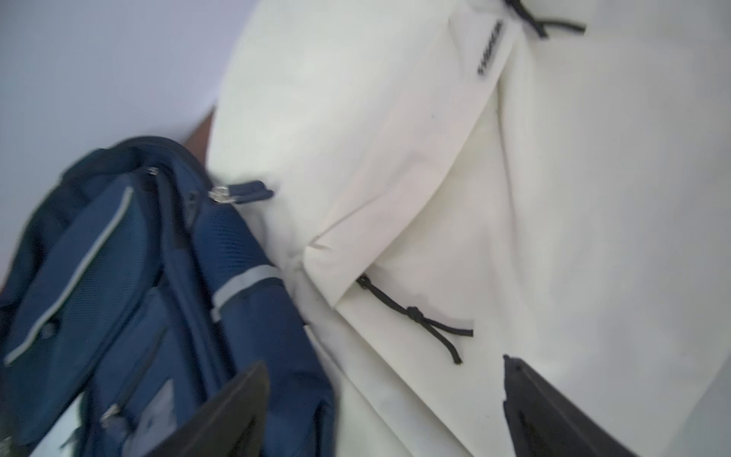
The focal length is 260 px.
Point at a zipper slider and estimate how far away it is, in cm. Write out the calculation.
Position in the image: (247, 192)
Endpoints: (210, 198), (269, 189)
Size in pixels = √((269 − 210)² + (198 − 189)²) = 60 px
Physical size ≈ 5.1 cm
Depth = focal length × physical size ÷ size in pixels = 260 × 5.1 ÷ 60 = 22.1 cm
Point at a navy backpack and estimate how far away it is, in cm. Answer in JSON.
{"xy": [146, 302], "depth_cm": 22.0}
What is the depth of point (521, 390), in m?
0.082
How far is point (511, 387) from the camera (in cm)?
8.8
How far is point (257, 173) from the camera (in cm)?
25.2
